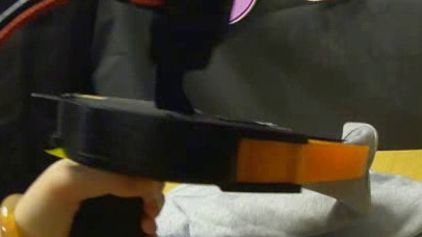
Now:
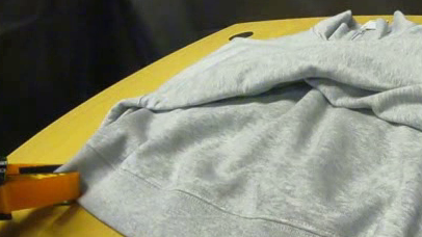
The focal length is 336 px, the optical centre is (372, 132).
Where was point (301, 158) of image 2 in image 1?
out of view
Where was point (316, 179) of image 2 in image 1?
out of view
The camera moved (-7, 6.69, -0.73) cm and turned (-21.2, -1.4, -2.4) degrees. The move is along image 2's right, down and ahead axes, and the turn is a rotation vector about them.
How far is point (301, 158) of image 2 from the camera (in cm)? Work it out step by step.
Match in image 1: out of view, so can't triangulate
Depth ≈ 24.5 cm
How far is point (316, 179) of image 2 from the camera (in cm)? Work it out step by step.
Match in image 1: out of view, so can't triangulate
Depth ≈ 21.9 cm
